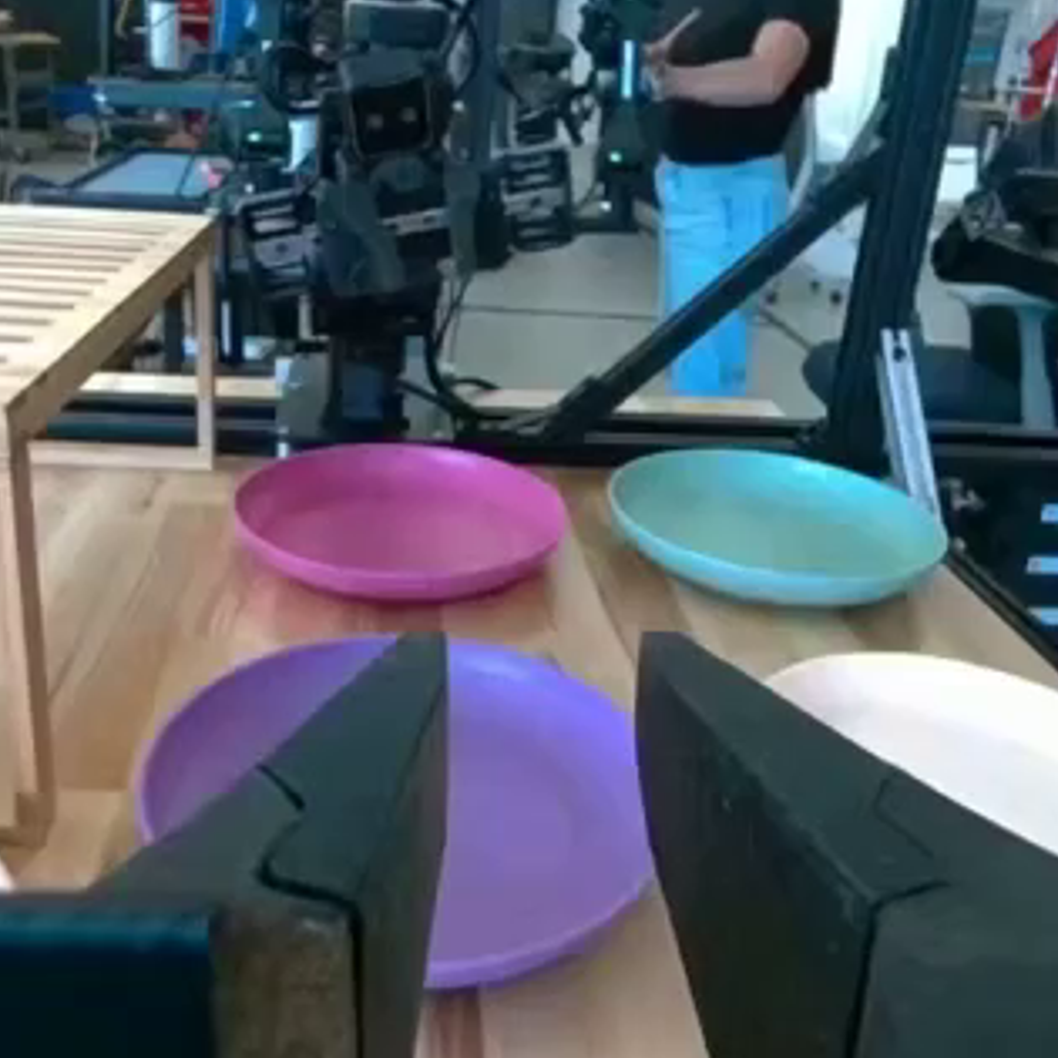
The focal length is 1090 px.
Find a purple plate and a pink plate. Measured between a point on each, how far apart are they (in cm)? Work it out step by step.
Purple plate: pixel (542, 848), depth ≈ 41.1 cm
Pink plate: pixel (394, 522), depth ≈ 68.1 cm
Difference across the image ≈ 13.6 cm
Depth difference = 68.1 - 41.1 = 27.0 cm
Straight-line distance = √(difference across the image² + depth difference²) = √(13.6² + 27.0²) = 30.2 cm
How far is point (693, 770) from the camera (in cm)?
8.7
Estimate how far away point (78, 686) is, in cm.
49.5
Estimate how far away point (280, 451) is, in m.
0.766
